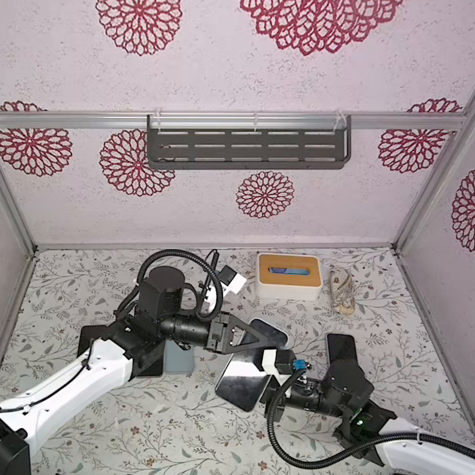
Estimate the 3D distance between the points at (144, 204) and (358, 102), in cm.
61.8
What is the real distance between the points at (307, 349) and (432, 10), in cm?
77.8
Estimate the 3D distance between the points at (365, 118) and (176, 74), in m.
0.462
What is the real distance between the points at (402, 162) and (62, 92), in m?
0.889
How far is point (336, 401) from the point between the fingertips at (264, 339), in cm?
14.8
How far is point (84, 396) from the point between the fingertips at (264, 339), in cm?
30.6
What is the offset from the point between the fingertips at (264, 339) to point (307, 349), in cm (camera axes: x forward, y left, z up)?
34.3, -16.8, -7.5
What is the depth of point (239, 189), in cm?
113.4
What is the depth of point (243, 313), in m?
1.084
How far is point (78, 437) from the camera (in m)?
0.866
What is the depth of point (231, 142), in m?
0.949
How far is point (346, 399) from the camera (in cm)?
60.6
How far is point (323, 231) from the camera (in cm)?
126.1
